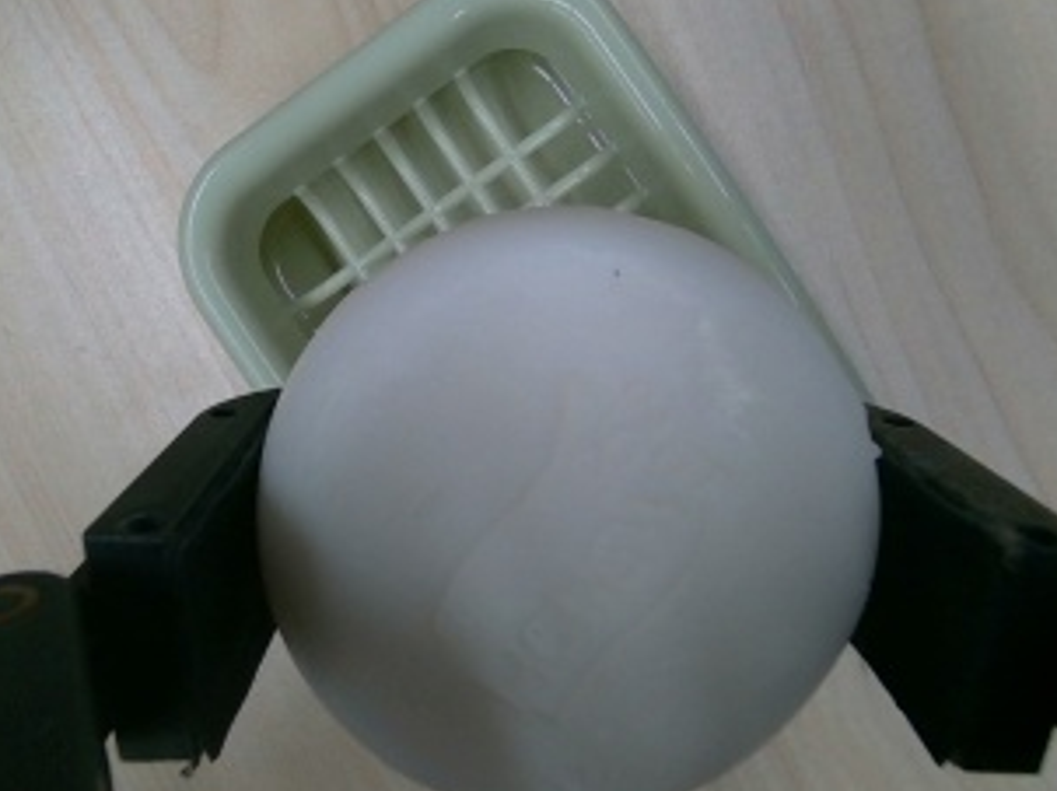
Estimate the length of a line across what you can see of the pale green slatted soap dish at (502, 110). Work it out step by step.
Actual span ≈ 8.3 cm
Edges: (190, 195), (702, 143)
Apparent span = √((702 - 190)² + (195 - 143)²) = 515 px
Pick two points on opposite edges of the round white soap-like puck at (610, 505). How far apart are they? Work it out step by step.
Actual span ≈ 6.2 cm
Edges: (260, 505), (876, 505)
Apparent span = 876 - 260 = 616 px
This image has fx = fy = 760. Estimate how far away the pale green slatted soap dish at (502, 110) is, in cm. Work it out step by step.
Distance from the camera = focal length × actual span / apparent span = 760 × 8.3 / 515 = 12.2 cm
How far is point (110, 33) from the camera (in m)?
0.155
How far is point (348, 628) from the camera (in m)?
0.073
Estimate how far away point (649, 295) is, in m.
0.069
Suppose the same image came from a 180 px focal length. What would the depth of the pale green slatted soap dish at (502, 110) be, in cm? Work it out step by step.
Distance from the camera = focal length × actual span / apparent span = 180 × 8.3 / 515 = 2.9 cm
